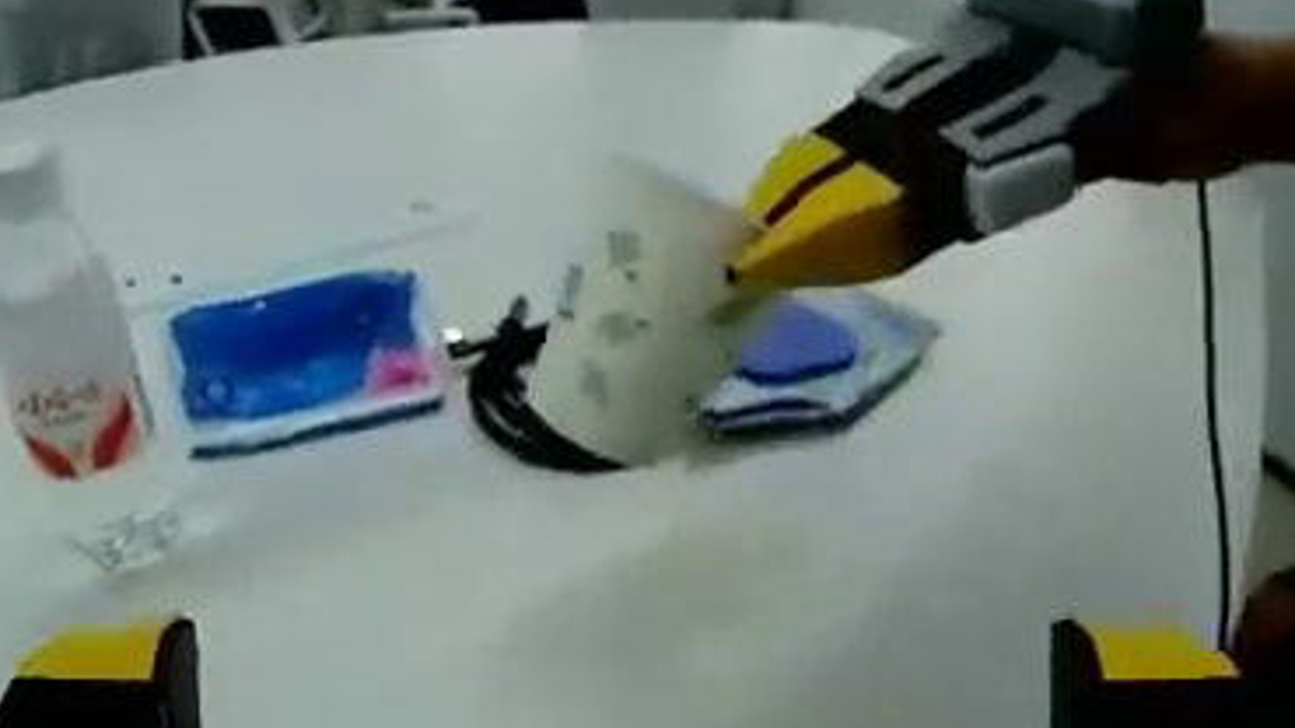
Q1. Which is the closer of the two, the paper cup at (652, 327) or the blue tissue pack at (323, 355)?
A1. paper cup

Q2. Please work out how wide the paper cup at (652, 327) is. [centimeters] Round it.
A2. 5

